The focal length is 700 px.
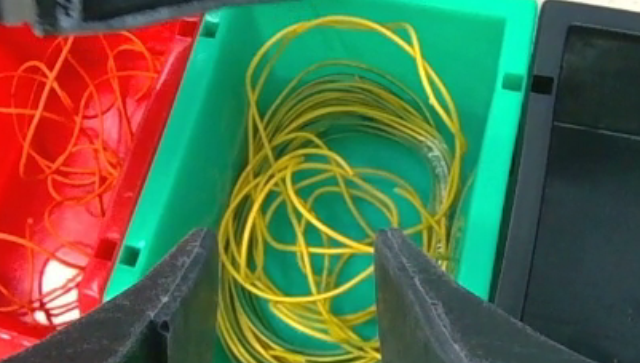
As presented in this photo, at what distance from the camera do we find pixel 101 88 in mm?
342

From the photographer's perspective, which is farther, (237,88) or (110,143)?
(110,143)

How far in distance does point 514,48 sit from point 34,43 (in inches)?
8.62

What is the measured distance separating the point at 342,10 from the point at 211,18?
5.0cm

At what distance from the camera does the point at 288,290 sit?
0.968 feet

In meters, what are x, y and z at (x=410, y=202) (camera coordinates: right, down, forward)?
(0.039, 0.009, 0.301)

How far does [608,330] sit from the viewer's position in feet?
0.918

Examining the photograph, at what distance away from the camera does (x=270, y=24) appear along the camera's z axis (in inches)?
11.10

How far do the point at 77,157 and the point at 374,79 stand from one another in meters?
0.149

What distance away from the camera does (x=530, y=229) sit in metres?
0.219

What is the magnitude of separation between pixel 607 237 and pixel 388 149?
99mm

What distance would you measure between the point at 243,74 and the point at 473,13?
0.306 feet

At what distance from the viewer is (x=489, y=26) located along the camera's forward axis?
0.251 m

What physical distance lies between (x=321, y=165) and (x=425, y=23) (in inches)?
3.05

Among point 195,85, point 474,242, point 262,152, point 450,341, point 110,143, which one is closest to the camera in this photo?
point 450,341

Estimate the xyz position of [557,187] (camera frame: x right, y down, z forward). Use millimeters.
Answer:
(102, 3, 301)

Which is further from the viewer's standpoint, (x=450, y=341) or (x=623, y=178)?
(x=623, y=178)

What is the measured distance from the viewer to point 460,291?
10.6cm

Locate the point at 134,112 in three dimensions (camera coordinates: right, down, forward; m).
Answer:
(-0.091, -0.034, 0.336)

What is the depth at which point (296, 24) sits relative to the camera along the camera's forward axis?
10.57 inches

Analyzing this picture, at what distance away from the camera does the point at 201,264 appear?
121 millimetres

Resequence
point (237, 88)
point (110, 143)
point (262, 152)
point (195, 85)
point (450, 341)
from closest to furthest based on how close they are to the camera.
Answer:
point (450, 341) < point (195, 85) < point (237, 88) < point (262, 152) < point (110, 143)

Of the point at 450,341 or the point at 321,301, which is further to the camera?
the point at 321,301
